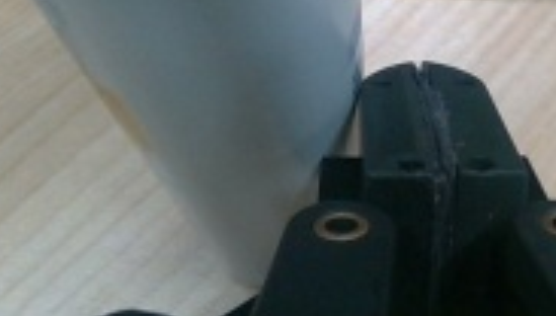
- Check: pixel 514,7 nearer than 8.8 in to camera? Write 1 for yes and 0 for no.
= 1
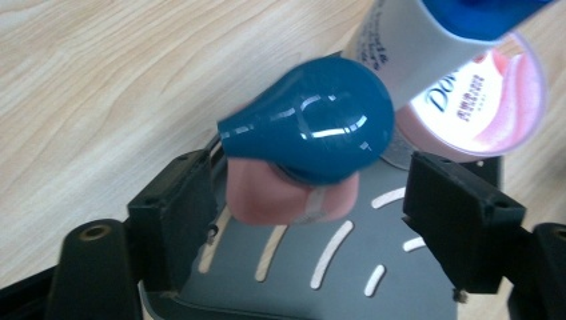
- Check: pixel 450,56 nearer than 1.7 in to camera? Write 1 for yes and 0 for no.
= 0
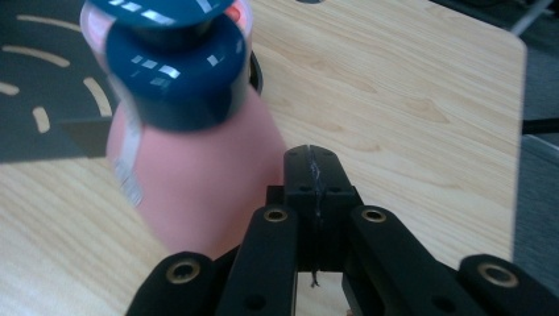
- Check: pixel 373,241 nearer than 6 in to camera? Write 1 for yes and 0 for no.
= 1
